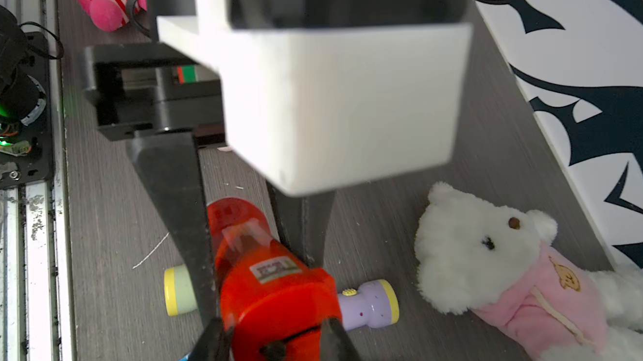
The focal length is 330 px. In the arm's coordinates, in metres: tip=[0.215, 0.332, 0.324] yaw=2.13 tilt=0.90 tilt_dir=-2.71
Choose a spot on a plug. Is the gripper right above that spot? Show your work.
Plug: at (274, 351)
Going straight down, the gripper lands at: (280, 331)
Error right in the image: about -0.001 m
Error up in the image: about -0.005 m
Image right, in the arm's axes = (cos(yaw), sin(yaw)) = (cos(2.13), sin(2.13)) = (-0.531, 0.848)
Image up, in the arm's axes = (-sin(yaw), cos(yaw)) = (-0.848, -0.531)
Move = error right * image right + error up * image up = -0.001 * (-0.531, 0.848) + (-0.005) * (-0.848, -0.531) = (0.005, 0.002) m
New position = tip + move = (0.215, 0.332) + (0.005, 0.002) = (0.220, 0.334) m
Length of the move = sqrt(0.005^2 + 0.002^2) = 0.005 m
Lined up (within 0.02 m)? 0.005 < 0.02, so yes
